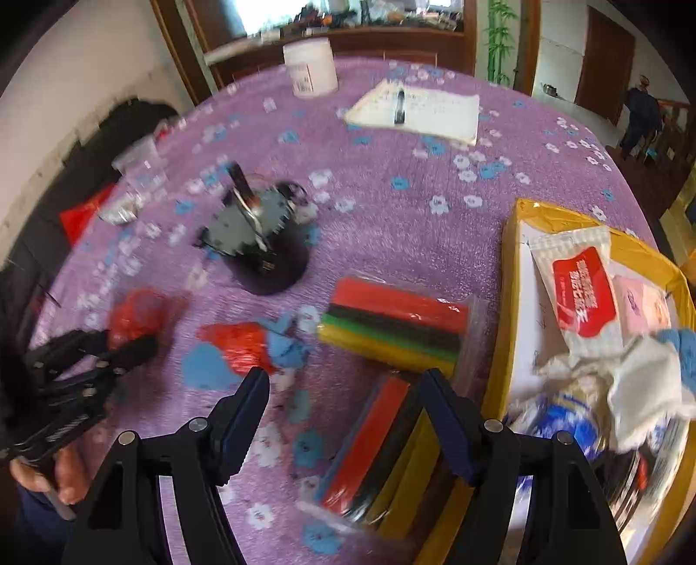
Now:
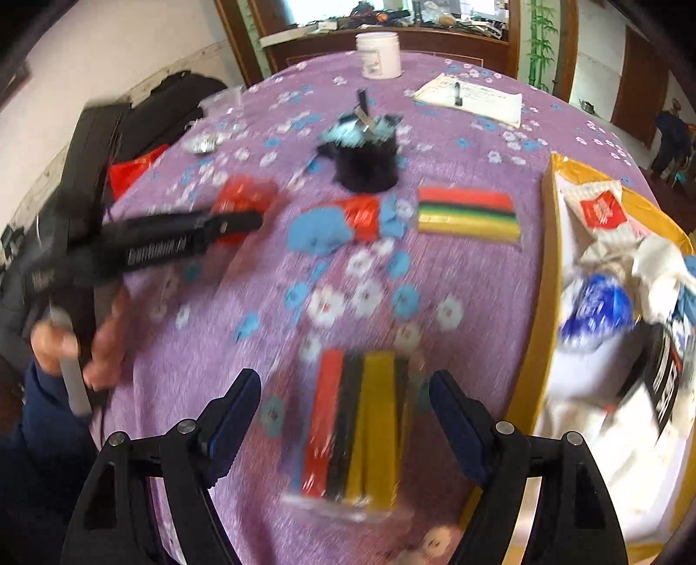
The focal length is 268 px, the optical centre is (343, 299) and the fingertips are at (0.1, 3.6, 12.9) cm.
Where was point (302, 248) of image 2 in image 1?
[197, 390]
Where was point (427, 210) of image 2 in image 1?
[334, 325]
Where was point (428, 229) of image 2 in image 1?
[335, 351]
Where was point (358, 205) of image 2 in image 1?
[237, 349]
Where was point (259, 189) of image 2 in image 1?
[151, 308]
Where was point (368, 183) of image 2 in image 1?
[265, 281]
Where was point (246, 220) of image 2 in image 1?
[142, 347]
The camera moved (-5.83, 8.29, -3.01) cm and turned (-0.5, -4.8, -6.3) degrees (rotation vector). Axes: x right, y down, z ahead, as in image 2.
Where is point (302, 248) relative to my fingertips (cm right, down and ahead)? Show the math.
Match in image 1: (197, 390)
Lens distortion: too large to triangulate
Depth by eye ≈ 18.7 cm
Right of the camera = (x - centre x) · depth / focal length = (302 - 343) · 18.7 / 268 = -2.9 cm
Down from the camera = (y - centre y) · depth / focal length = (248 - 299) · 18.7 / 268 = -3.6 cm
From the fingertips = (right, down, depth) - fingertips = (-2.9, -3.6, 18.7) - (0.1, 3.6, 12.9) = (-3.0, -7.2, 5.8) cm
Between the fingers? no
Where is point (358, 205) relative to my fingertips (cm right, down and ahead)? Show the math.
Match in image 1: (237, 349)
Lens distortion: small
With the camera's turn undone = (237, 349) rotated by (0.5, 4.8, 6.3) degrees = (258, 335)
Shift in y = 335 - 205 = 130 px
Pixels from centre = 335 - 299 = 36 px
Depth = (focal length · move down - pixels from centre · move ahead) / shift = (268 · 8.29 - 36 · (-3.01)) / 130 = (2221.72 - (-108.36)) / 130 = 2330.08 / 130 = 17.9 cm
Right of the camera ≈ 1.1 cm
Down from the camera ≈ -6.6 cm
From the fingertips = (right, down, depth) - fingertips = (1.1, -6.6, 17.9) - (0.1, 3.6, 12.9) = (1.0, -10.2, 5.0) cm
Between the fingers? no
